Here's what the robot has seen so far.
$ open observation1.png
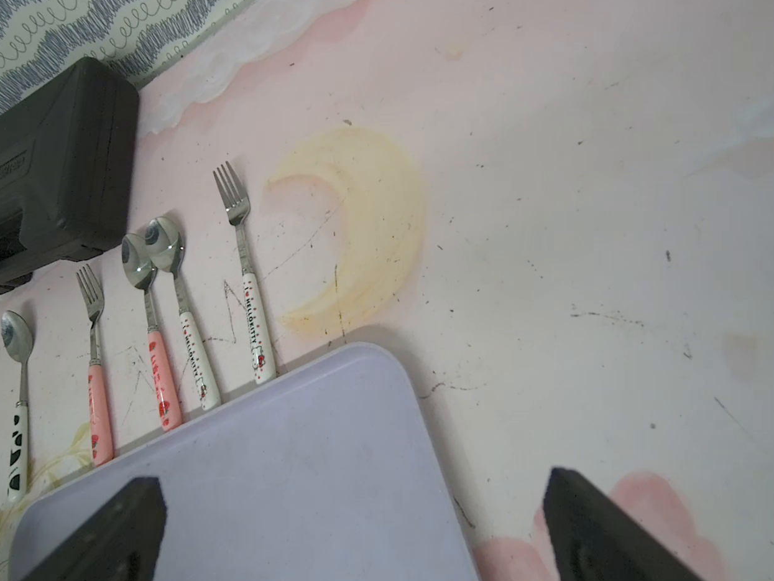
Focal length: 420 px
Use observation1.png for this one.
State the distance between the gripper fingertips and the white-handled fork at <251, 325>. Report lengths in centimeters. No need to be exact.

The gap is 23 cm.

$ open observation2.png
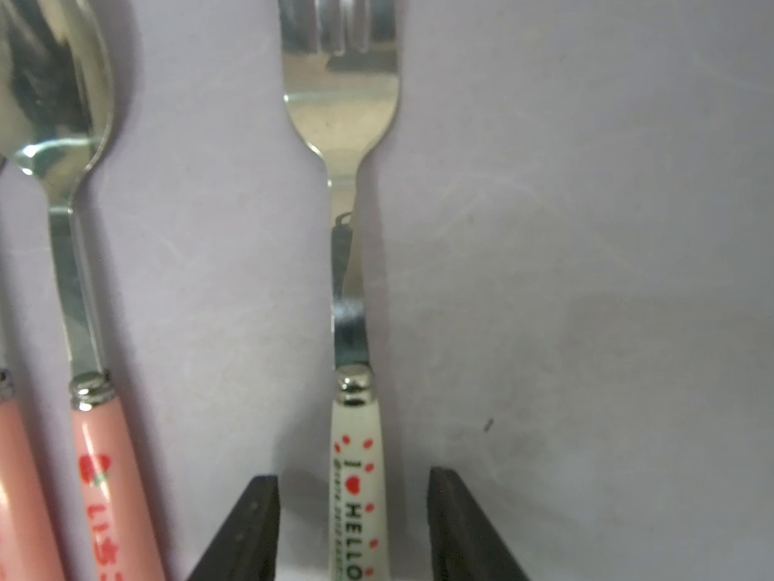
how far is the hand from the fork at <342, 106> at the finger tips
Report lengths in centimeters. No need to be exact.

It measures 8 cm.

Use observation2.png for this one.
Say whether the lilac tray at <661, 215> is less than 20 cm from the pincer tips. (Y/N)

Y

